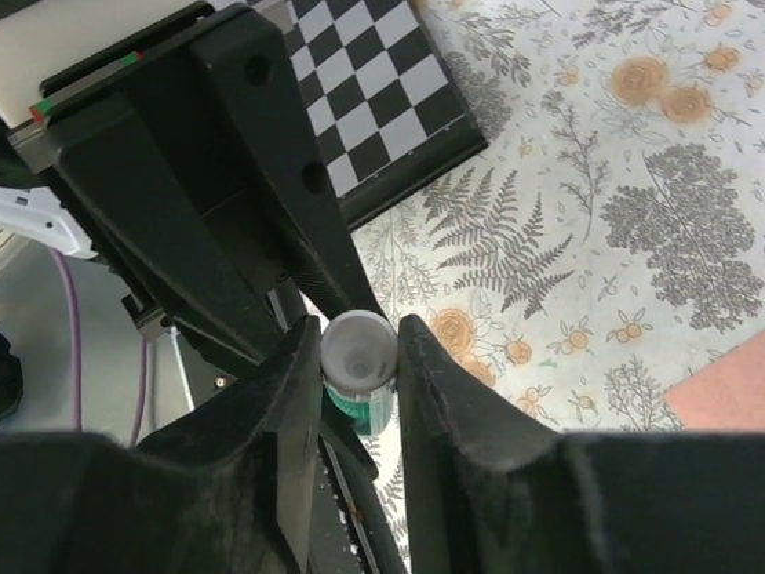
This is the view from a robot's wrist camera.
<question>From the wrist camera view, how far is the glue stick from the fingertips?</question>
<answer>0.6 centimetres</answer>
